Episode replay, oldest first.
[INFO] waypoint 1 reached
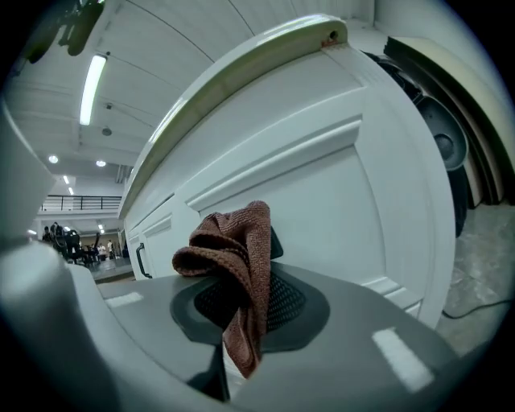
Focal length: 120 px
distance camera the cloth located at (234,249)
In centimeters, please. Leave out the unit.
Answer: 8.3
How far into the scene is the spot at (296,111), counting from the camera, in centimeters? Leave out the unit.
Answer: 10.5
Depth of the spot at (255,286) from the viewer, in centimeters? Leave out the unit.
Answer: 7.5
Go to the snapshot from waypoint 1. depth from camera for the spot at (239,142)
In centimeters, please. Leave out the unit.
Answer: 13.5
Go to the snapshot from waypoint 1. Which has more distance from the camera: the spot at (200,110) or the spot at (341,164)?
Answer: spot at (200,110)
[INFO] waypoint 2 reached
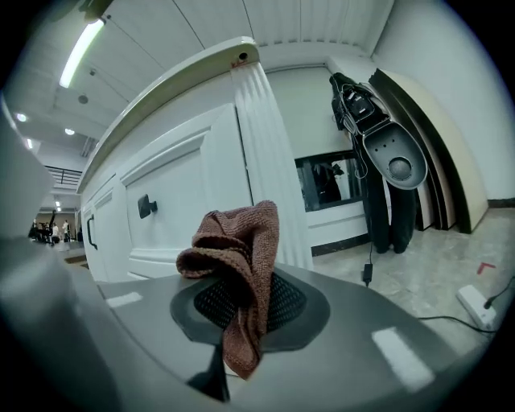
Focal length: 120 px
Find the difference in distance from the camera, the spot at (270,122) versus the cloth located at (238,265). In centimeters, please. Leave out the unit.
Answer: 5.3
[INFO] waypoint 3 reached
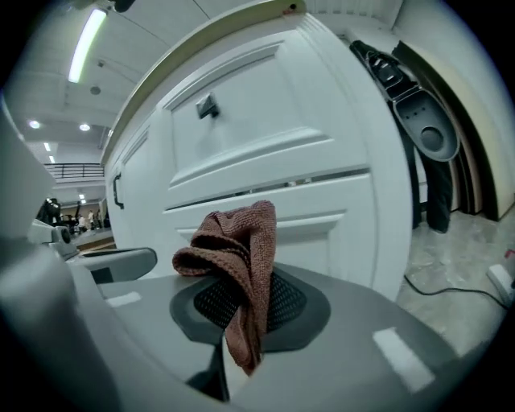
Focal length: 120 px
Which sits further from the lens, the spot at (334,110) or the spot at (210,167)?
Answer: spot at (210,167)
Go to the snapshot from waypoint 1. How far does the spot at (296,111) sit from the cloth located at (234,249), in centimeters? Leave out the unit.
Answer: 14.2
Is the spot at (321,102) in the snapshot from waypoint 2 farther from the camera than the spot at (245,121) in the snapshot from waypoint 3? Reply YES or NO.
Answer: YES
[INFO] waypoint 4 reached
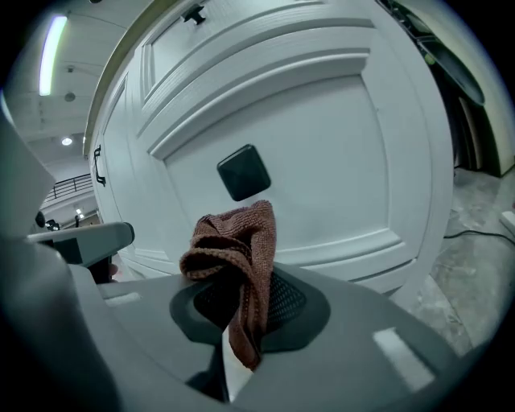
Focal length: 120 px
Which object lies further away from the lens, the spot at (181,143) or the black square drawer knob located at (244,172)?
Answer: spot at (181,143)
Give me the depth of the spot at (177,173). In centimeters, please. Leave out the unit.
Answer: 11.1
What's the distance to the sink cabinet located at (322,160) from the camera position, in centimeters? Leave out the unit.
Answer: 7.5
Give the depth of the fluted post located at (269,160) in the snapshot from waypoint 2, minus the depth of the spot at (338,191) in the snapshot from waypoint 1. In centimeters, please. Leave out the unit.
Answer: 3.0
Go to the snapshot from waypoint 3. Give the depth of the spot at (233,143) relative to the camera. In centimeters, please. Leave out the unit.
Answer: 13.2
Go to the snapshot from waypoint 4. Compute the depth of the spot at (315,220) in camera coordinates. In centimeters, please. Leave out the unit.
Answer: 8.8
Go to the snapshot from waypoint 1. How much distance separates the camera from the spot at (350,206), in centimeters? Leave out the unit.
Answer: 8.8
